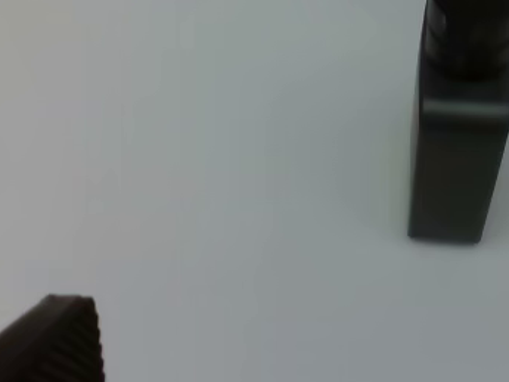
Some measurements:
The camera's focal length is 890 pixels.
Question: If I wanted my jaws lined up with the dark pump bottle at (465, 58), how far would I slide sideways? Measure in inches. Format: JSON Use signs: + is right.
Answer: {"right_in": 1.3}

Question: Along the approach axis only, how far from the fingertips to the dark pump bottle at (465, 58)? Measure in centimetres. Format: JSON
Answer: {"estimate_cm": 18.5}

